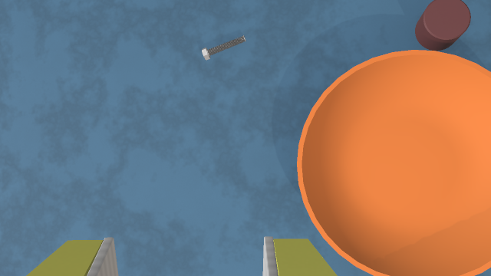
On which side, left or right, of the fingers is the bowl located at (403,165)? Answer in a sentence.

To grasp the bowl located at (403,165), the jaws have to slide right.

Say whether the surface at (257,269) is less than 300 mm from the pincer tips. Yes or no?

yes

Needed: the hand-frame displacement taking the fingertips to the cylinder located at (442,24). Roughly is fine. Answer in a sentence.

In the end effector's own frame, reaching the cylinder located at (442,24) takes a move of 136 mm right, 27 mm up and 186 mm forward.

In the gripper frame, how far must I translate up or down so I'm aligned with the bolt located at (222,47)? Roughly is fine. Answer in a sentence.

To line the gripper up with the bolt located at (222,47) in its own frame, it must move 7 mm up.

Is the bolt located at (222,47) beyond where the jaws end up after a 100 mm advance along their pointing direction? Yes or no?

yes

how far forward along the approach axis is the bowl located at (403,165) relative to the finger tips
Roughly is fine. Answer in a sentence.

Moving straight along its axis, the tool tip reaches the level of the bowl located at (403,165) after 170 mm.

